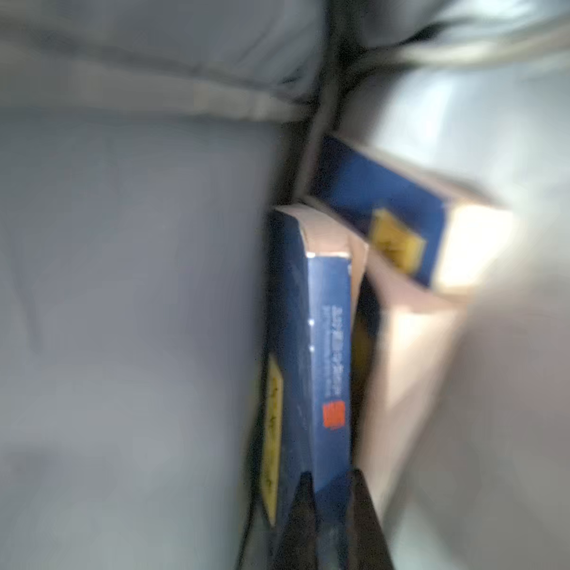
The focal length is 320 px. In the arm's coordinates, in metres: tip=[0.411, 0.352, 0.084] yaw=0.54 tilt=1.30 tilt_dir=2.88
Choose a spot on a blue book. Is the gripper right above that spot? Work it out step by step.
Blue book: at (312, 426)
Where the gripper would land: (323, 468)
Offset right in the image ≈ 0.016 m, ignoring height (the point only appears left of the landing spot because of the viewpoint)
Offset up in the image ≈ 0.013 m
Image right, in the arm's axes = (cos(yaw), sin(yaw)) = (cos(0.54), sin(0.54)) = (0.858, 0.514)
Image up, in the arm's axes = (-sin(yaw), cos(yaw)) = (-0.514, 0.858)
Move = offset right × image right + offset up × image up = 0.016 × (0.858, 0.514) + 0.013 × (-0.514, 0.858) = (0.007, 0.019) m
New position = tip + move = (0.411, 0.352) + (0.007, 0.019) = (0.418, 0.371) m
Length of the move = √(0.007² + 0.019²) = 0.02025 m
Lined up (within 0.02 m)? 0.02025 ≥ 0.02, so no
